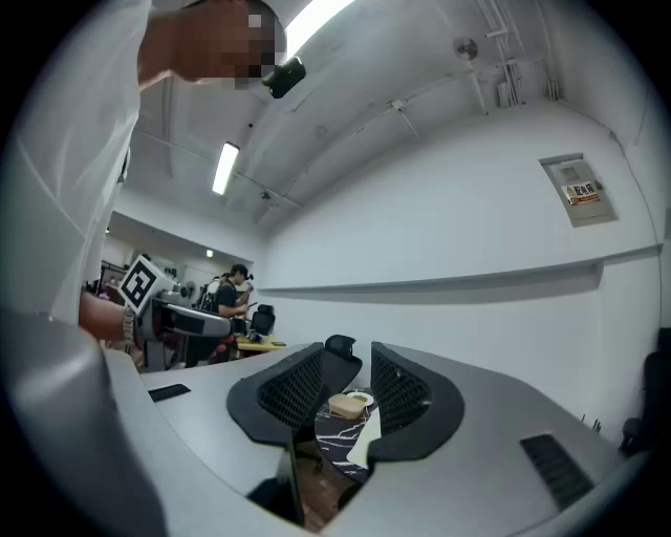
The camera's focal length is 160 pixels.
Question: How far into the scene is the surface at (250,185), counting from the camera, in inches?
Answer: About 105.2 inches

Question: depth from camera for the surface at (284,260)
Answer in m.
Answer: About 2.760 metres

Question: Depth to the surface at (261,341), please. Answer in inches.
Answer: About 63.4 inches

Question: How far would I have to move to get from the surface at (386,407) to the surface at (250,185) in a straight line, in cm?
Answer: About 361.8 centimetres

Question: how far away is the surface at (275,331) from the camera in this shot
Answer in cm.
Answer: About 265.4 centimetres

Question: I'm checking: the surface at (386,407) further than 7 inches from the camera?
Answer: No

